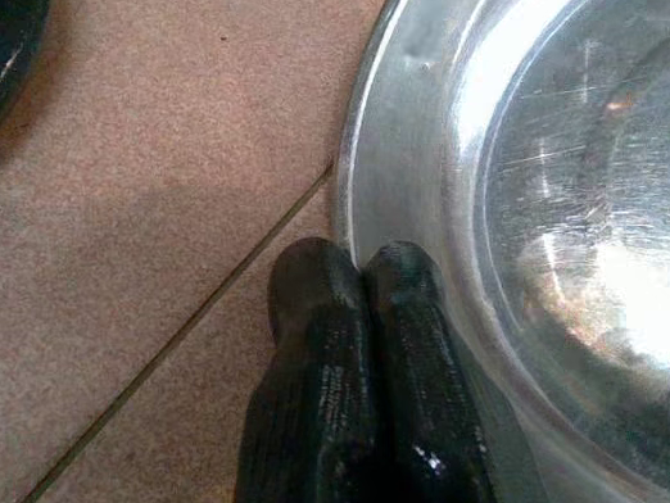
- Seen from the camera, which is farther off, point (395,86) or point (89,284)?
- point (395,86)
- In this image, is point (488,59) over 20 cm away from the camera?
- no
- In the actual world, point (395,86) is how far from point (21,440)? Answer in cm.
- 10.8 cm
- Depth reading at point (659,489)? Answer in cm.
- 9.9 cm
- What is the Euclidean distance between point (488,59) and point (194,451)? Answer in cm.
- 11.3 cm
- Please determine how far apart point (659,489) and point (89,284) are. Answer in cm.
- 11.7 cm
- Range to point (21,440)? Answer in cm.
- 8.8 cm
